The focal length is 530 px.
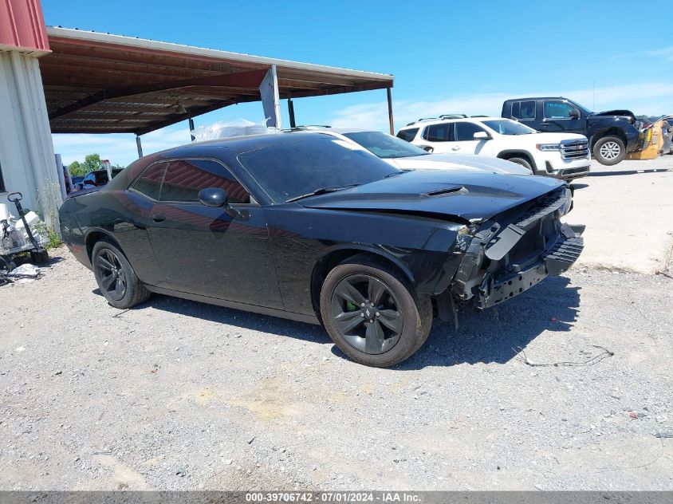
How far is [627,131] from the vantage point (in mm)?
14816

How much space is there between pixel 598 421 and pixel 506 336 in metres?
1.17

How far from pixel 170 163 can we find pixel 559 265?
3406 mm

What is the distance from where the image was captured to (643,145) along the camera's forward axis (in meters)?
14.9

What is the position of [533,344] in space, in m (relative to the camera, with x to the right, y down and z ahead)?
(1.42, 0.67, 3.80)

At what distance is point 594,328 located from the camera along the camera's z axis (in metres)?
4.03

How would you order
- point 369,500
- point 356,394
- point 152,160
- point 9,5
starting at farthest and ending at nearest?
point 9,5 > point 152,160 > point 356,394 > point 369,500

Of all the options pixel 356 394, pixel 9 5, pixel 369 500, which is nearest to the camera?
pixel 369 500

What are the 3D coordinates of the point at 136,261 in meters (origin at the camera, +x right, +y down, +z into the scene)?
(-1.95, 0.10, 5.14)

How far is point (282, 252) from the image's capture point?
385 cm

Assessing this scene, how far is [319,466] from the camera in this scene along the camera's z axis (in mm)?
2665

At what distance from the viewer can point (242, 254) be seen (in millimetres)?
4098

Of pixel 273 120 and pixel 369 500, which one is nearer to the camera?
pixel 369 500

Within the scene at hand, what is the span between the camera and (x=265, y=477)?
2.62m

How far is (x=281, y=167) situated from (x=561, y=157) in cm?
923

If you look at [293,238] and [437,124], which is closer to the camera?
[293,238]

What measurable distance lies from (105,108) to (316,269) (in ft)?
60.0

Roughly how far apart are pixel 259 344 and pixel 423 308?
155 centimetres

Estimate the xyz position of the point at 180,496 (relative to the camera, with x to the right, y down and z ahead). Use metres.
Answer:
(-0.75, 1.18, 2.55)

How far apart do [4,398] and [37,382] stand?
0.83ft

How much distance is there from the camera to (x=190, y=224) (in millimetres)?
4435

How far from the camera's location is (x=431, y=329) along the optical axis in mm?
4155

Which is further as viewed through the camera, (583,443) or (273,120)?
(273,120)
